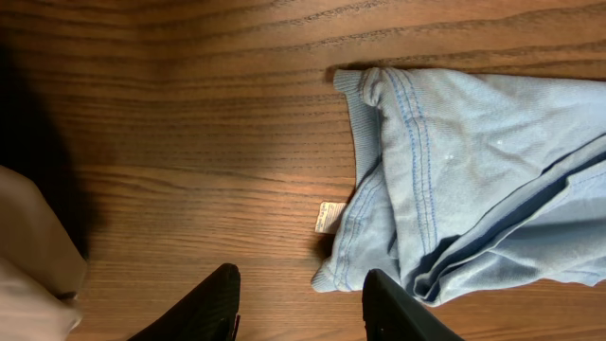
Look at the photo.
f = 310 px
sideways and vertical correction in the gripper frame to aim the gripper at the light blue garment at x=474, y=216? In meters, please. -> right: 0.120 meters; down: 0.050 meters
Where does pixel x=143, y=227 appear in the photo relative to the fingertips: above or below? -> above
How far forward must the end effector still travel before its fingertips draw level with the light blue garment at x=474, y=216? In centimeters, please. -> approximately 10.8 centimeters
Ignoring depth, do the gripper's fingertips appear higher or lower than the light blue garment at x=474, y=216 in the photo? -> lower
